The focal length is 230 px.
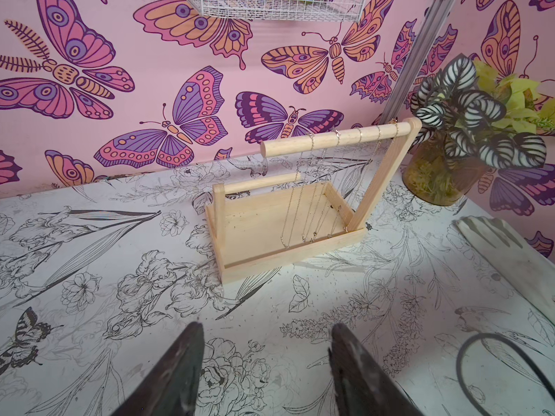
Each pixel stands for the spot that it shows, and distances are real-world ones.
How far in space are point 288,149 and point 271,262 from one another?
214 millimetres

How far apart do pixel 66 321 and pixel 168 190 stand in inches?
10.94

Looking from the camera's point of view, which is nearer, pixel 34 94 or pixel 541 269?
pixel 34 94

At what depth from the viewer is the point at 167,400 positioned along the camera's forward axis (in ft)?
0.201

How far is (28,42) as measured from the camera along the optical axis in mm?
354

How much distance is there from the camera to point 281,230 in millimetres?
489

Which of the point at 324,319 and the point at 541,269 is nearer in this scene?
the point at 324,319

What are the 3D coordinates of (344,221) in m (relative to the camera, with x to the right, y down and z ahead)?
(0.148, 0.028, 0.530)

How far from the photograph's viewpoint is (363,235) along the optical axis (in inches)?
19.37

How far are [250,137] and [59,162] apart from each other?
43.3 cm

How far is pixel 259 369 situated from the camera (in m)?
0.327

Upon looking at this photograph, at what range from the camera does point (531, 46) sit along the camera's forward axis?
524mm

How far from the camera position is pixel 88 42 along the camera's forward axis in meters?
0.386

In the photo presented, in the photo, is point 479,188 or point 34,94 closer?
point 34,94

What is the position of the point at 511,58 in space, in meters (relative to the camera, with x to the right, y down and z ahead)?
(0.537, -0.323, 0.553)

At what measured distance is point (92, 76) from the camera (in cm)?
41.6

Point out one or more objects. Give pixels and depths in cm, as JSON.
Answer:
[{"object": "jewelry display stand", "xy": [259, 234], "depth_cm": 47.4}]

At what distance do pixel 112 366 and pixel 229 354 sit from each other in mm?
151
